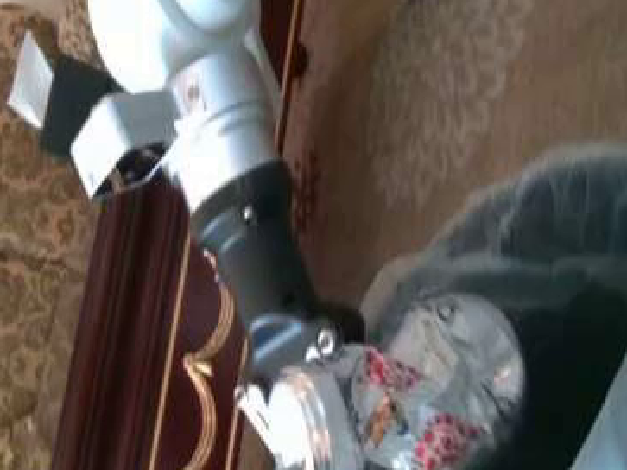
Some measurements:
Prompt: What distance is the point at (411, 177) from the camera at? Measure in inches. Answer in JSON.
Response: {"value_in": 39.9}

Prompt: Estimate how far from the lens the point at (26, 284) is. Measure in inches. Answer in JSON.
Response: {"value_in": 82.4}

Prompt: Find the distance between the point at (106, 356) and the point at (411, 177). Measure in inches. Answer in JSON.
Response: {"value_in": 23.4}

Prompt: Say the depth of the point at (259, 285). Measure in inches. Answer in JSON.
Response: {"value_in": 13.7}

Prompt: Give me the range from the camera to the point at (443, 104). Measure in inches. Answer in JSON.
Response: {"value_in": 38.4}

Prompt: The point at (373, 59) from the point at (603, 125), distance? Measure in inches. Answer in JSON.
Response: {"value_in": 25.0}

